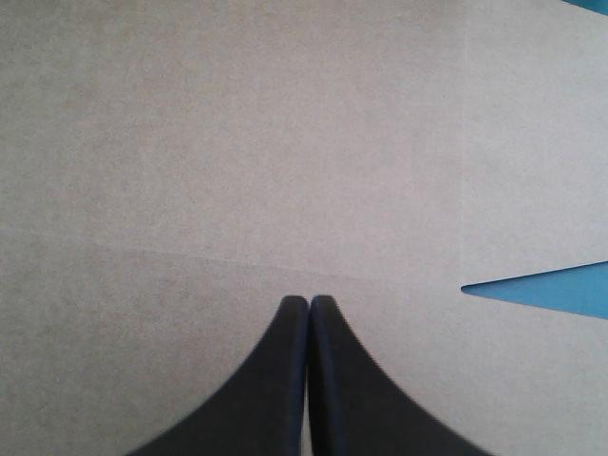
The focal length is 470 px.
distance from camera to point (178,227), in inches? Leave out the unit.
8.8
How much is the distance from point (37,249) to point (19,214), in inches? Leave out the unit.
0.8
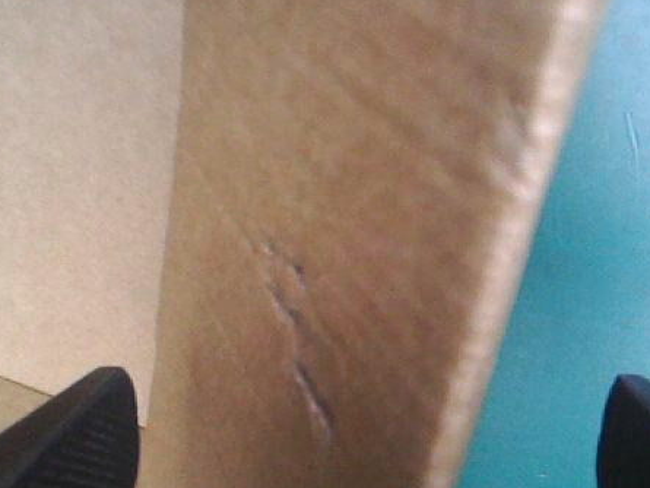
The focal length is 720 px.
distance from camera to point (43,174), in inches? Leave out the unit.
8.8
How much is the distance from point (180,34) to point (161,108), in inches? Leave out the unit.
0.9
